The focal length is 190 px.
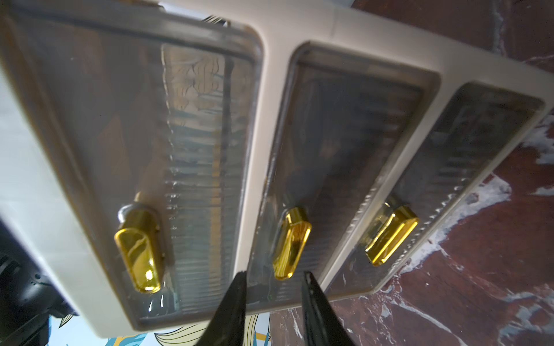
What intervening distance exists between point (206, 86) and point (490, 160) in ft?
0.53

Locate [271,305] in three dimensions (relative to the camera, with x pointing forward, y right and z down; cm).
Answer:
(16.0, 0.0, 10.4)

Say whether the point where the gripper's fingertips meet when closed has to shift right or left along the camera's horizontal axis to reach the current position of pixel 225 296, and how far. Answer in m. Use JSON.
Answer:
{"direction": "left", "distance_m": 0.019}

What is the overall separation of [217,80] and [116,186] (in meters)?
0.06

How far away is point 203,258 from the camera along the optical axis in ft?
0.36

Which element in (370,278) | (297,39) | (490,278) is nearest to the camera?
(297,39)

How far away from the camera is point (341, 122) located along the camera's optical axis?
8.1 cm

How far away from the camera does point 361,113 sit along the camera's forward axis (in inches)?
3.17

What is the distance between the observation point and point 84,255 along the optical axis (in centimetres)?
9.2

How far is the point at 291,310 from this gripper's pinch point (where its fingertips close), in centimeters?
42.8

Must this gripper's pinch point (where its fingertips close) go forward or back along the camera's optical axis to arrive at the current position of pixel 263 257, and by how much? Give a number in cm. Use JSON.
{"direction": "forward", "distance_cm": 2.5}

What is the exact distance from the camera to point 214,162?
0.08m

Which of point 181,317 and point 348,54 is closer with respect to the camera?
point 348,54

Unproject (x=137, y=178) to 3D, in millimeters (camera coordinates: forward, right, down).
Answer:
(77, -53, 3)

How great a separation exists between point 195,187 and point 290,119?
0.05m

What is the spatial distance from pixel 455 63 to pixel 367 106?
3.6 cm

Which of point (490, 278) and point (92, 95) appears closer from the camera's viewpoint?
point (92, 95)

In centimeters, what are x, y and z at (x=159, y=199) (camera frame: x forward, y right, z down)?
(8.4, -4.9, 1.2)

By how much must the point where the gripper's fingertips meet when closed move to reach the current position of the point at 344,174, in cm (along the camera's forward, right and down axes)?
(0.3, 3.6, -4.8)

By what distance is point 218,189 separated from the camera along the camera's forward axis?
0.09m

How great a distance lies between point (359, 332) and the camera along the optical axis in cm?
23.9

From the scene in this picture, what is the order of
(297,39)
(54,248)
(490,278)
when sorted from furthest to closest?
(490,278), (54,248), (297,39)

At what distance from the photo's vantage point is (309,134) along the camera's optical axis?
0.08 meters

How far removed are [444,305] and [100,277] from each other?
0.24 meters

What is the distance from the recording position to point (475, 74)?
80 millimetres

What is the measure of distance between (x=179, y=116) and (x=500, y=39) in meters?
0.20

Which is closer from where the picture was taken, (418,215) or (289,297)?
(418,215)
